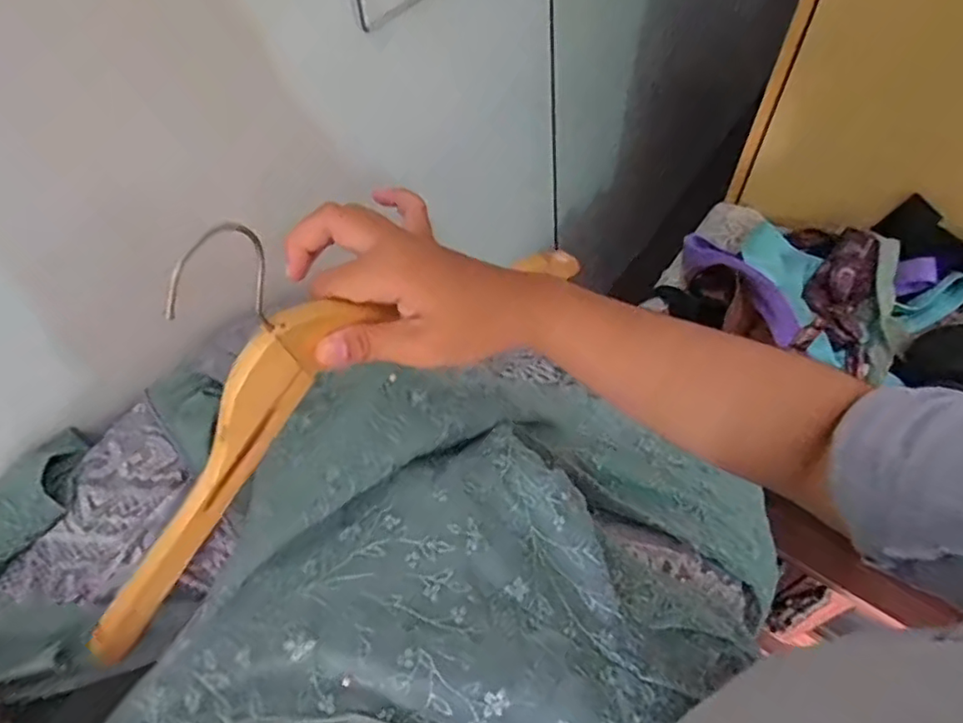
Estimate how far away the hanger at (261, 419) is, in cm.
33.7
